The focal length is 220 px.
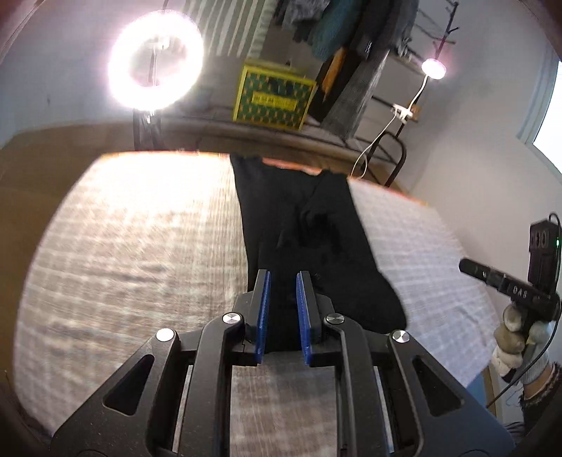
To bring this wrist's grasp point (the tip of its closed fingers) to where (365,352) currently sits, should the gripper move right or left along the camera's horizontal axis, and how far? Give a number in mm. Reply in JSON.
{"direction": "right", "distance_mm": 29}

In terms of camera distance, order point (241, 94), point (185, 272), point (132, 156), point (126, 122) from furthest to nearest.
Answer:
1. point (126, 122)
2. point (241, 94)
3. point (132, 156)
4. point (185, 272)

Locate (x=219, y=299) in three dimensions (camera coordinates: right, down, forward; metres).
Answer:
(-0.080, 0.099, 0.267)

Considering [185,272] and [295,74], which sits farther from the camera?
[295,74]

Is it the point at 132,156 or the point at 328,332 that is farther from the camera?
the point at 132,156

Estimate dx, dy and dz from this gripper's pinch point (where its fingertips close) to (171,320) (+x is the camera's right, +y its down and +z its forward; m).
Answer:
(-0.136, 0.085, 0.096)

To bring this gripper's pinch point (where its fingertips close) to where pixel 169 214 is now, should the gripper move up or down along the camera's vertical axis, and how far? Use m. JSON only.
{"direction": "up", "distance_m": 0.055}

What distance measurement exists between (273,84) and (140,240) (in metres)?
0.813

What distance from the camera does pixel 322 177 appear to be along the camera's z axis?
20.82 inches

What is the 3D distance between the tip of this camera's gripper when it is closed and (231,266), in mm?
193

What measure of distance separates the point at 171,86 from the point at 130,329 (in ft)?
1.893

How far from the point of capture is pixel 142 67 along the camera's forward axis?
0.339 m

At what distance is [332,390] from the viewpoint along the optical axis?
0.210 m

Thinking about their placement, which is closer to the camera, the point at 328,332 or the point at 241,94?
the point at 328,332

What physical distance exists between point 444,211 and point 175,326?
1487 millimetres

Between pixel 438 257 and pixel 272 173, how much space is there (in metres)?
0.516

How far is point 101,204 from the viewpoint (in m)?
0.325

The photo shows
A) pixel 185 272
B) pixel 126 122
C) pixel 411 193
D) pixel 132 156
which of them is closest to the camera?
pixel 185 272

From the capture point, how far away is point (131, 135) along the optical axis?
93.8cm

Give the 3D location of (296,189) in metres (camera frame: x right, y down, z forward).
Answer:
(0.040, -0.082, 0.478)

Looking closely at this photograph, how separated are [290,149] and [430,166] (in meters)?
1.006

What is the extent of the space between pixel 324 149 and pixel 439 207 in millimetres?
895

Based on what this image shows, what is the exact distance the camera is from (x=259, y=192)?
442 millimetres

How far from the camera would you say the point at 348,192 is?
0.509 metres

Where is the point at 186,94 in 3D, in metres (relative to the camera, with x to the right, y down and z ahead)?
(-0.437, -0.622, 0.805)

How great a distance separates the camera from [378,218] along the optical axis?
51.1cm

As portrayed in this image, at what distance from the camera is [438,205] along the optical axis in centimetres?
112.7
